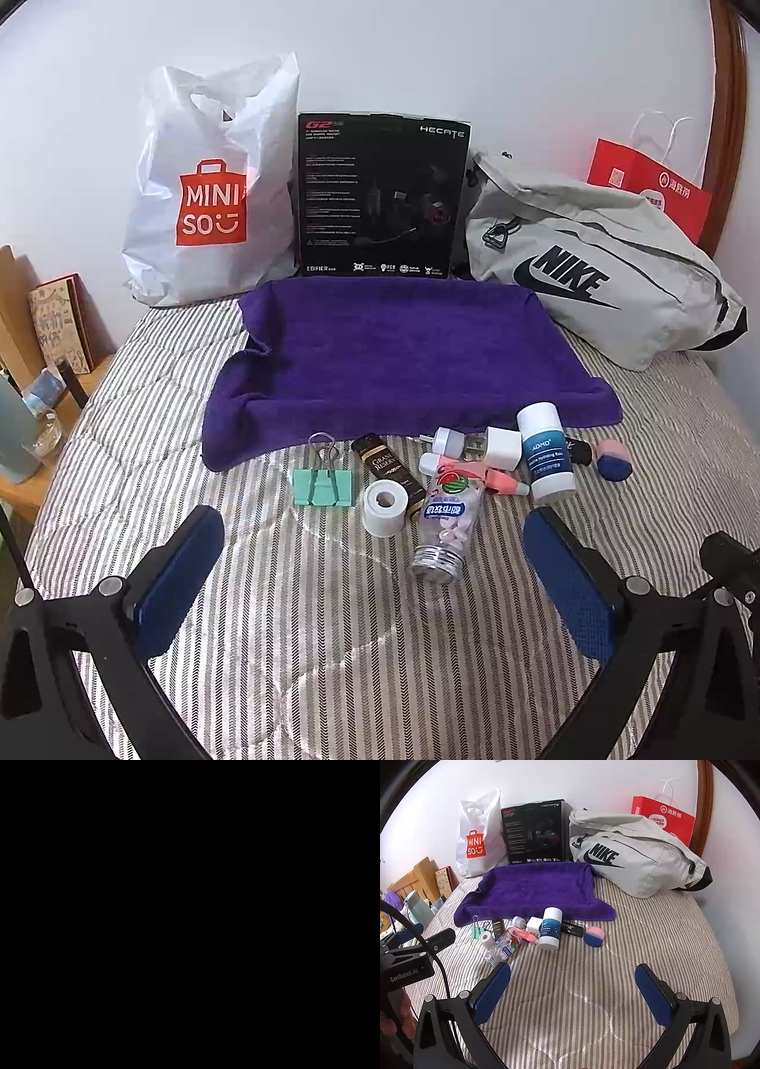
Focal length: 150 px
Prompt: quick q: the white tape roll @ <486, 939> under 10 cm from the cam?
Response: No

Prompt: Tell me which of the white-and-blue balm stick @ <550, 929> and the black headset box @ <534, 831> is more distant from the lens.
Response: black headset box

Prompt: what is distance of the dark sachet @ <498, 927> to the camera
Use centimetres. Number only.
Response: 29.5

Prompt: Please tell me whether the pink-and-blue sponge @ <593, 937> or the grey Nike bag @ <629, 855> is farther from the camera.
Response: grey Nike bag

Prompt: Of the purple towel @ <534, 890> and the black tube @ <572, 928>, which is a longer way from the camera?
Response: purple towel

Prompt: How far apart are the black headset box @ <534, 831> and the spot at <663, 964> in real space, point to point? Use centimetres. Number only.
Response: 52.2

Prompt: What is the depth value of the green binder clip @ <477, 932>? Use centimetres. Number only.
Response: 28.5

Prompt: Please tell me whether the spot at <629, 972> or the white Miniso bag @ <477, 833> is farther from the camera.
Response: white Miniso bag @ <477, 833>

